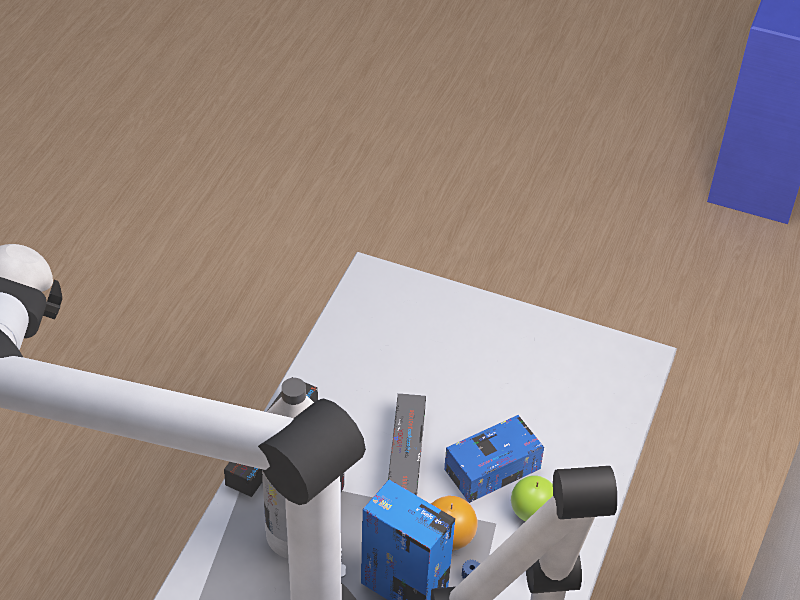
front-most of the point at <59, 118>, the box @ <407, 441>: The box @ <407, 441>.
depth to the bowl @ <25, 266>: 1.89 m.
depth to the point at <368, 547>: 1.90 m.
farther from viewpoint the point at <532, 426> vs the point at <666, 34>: The point at <666, 34>.
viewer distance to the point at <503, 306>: 2.33 m.
